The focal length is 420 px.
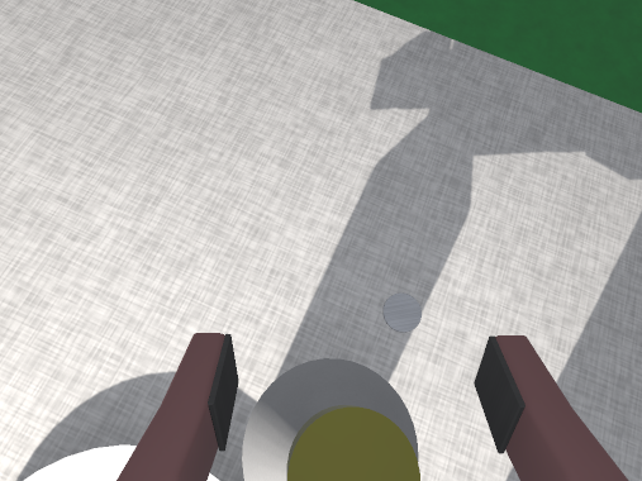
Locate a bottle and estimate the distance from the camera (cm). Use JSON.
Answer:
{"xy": [333, 433], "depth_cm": 9.6}

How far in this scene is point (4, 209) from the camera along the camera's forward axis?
265 millimetres

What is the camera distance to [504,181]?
0.994ft

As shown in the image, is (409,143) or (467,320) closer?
(467,320)

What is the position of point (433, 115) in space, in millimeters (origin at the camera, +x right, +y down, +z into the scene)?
(85, -94, 317)

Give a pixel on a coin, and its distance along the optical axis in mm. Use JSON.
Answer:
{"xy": [402, 313], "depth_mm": 262}

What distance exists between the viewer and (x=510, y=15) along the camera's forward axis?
54.23 inches

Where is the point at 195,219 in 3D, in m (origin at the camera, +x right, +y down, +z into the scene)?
(-0.082, -0.014, 0.273)

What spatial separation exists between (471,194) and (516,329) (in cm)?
9.6

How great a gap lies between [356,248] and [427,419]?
11.1 centimetres

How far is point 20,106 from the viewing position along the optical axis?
290 mm

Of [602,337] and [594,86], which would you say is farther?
[594,86]

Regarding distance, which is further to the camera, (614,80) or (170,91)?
(614,80)

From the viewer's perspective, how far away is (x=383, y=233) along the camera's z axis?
0.281 m

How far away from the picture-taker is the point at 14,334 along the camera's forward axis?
24.1 centimetres

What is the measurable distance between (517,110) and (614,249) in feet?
0.405

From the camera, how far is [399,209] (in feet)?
0.946

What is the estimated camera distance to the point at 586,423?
25.2 cm

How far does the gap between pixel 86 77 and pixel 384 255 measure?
24.7cm
